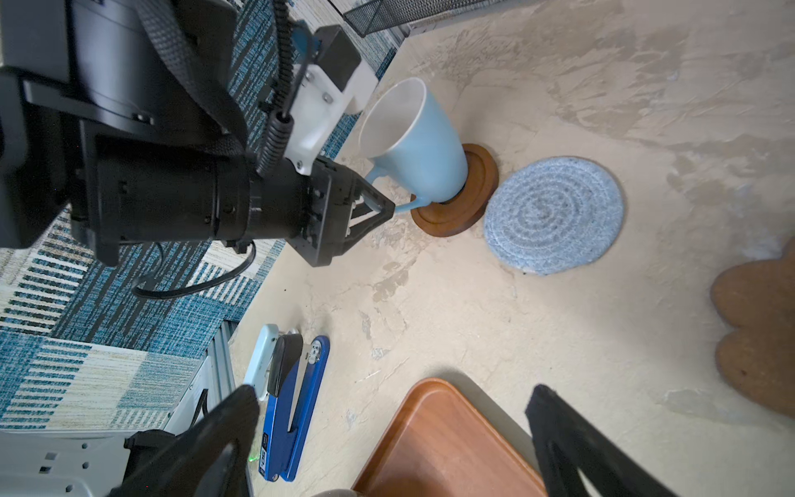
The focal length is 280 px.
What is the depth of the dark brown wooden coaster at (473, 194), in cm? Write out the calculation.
Actual span ≈ 10.2 cm
Edge pixels: (430, 234), (491, 156)
Apparent span = sqrt((491 - 430)^2 + (234 - 156)^2) = 99 px
Depth = focal length * actual span / apparent span = 280 * 10.2 / 99 = 28.8 cm
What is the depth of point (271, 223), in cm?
18.3
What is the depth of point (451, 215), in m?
0.306
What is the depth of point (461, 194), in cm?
30.7
